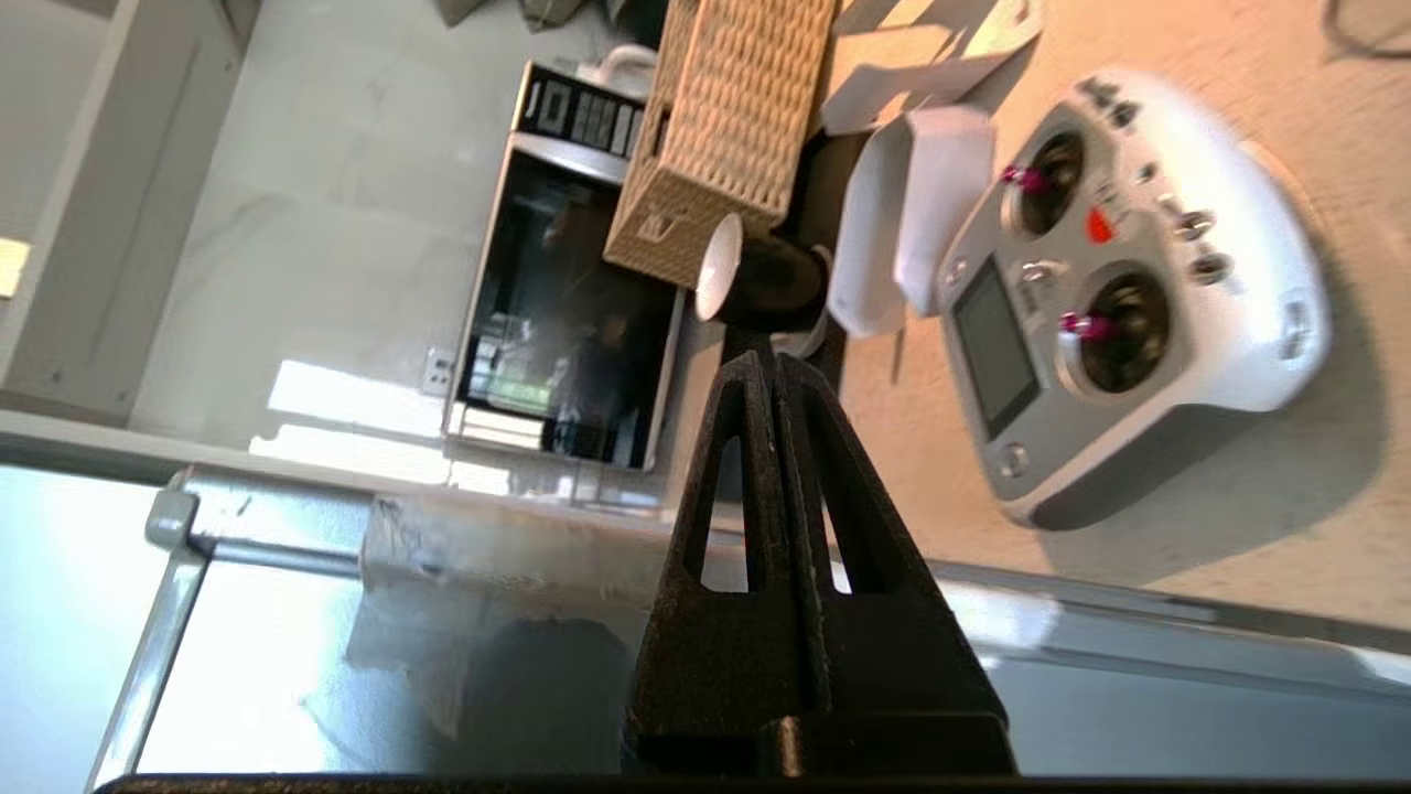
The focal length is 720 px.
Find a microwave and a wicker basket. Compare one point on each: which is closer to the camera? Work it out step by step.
Microwave: pixel (570, 334), depth ~ 98.8 cm
Wicker basket: pixel (712, 167), depth ~ 68.7 cm
Depths: 68.7 < 98.8
Answer: wicker basket
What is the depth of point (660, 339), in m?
1.025
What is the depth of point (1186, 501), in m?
0.293
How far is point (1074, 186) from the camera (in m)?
0.311
